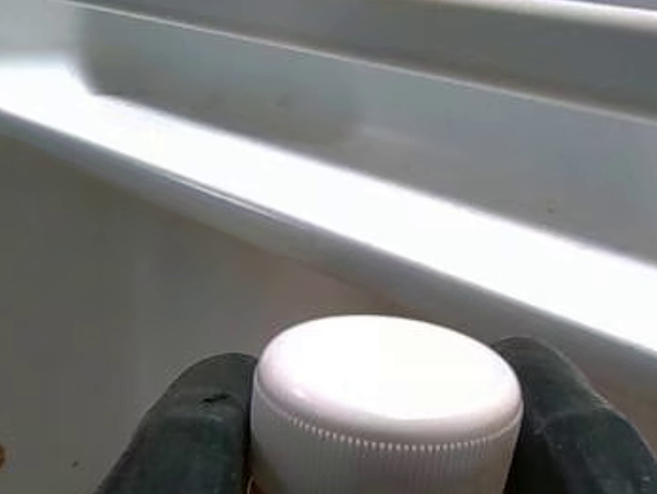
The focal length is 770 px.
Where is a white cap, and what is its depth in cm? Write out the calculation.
Location: (383, 416)
Opposite edges: (252, 412), (513, 446)
Size in the image = √((513 − 252)² + (446 − 412)²) = 263 px
Actual size ≈ 2.6 cm
Depth = focal length × actual size / size in the image = 770 × 2.6 / 263 = 7.6 cm
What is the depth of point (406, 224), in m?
0.161
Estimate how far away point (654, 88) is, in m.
0.109
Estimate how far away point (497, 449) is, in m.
0.074
